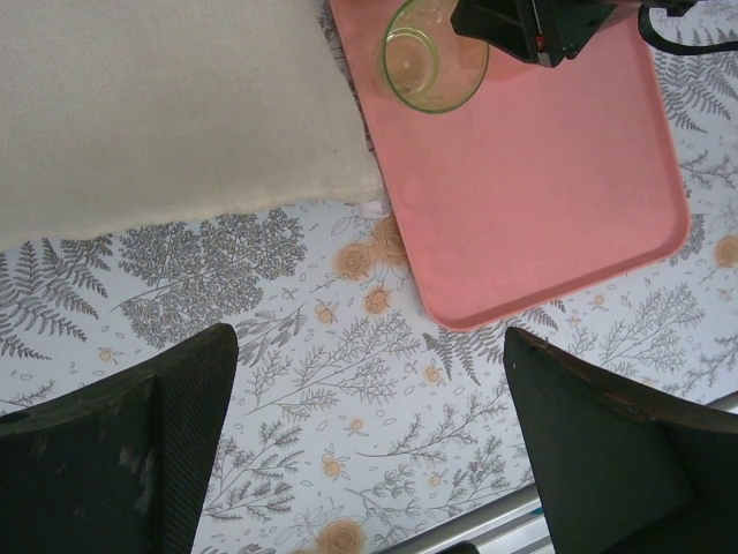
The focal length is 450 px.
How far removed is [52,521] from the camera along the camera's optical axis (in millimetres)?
66

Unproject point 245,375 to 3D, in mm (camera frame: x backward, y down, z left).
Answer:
(-371, 80, 98)

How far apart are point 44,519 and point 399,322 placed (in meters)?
0.333

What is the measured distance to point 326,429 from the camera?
1.258ft

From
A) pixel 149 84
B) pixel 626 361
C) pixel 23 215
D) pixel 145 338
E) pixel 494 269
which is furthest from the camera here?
pixel 626 361

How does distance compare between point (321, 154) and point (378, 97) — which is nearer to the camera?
point (321, 154)

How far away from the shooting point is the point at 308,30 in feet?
0.881

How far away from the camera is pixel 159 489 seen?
0.312ft

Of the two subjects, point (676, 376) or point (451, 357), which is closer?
point (451, 357)

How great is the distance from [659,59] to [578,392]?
0.459 metres

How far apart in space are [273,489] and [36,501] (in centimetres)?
35.0

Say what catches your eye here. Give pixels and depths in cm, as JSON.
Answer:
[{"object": "grey-and-orange floral tablecloth", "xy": [346, 266], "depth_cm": 38.0}]

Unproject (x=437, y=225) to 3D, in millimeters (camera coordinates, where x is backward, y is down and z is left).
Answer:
(-388, -45, -63)

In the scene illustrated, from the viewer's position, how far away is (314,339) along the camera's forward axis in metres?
0.378

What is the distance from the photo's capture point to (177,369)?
0.103 meters

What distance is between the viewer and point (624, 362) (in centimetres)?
42.6

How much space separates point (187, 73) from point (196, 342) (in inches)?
6.69

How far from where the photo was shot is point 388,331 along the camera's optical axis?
0.388 metres
